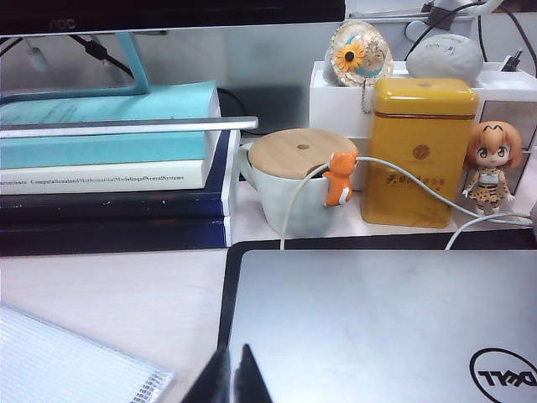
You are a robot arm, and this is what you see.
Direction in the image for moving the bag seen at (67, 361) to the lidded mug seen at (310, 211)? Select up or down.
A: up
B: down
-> A
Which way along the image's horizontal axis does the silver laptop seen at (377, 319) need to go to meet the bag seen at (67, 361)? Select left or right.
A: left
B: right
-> A
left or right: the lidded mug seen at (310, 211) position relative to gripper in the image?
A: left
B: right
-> B
